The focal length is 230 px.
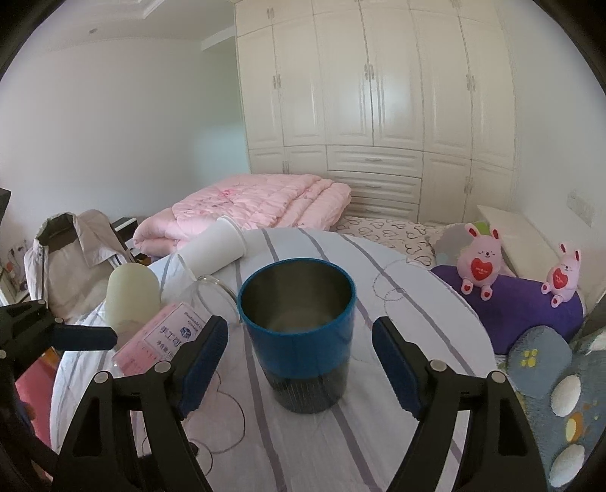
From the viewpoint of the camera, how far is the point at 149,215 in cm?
214.9

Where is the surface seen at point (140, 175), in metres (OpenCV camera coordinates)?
(-1.668, -0.888, 1.920)

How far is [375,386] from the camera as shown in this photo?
0.168 meters

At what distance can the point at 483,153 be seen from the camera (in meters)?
1.202

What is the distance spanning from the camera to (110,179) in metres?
1.665

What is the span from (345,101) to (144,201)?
7.150 ft

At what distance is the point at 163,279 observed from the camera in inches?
12.84

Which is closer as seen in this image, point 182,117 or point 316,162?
point 316,162

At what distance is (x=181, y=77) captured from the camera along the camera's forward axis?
1.827 metres

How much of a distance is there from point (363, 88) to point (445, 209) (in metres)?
1.143

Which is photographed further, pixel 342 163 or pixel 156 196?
pixel 156 196

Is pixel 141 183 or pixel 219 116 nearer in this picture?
pixel 141 183

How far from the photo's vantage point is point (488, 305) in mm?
405

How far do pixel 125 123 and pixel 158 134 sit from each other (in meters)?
0.420

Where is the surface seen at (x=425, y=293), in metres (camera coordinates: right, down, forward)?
(0.155, 0.041, 0.256)

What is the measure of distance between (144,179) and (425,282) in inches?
103.80

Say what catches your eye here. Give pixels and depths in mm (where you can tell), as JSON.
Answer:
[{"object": "striped sheet", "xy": [398, 303], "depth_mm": 248}, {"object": "blue cup", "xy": [299, 333]}]

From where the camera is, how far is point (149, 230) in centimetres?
102.5
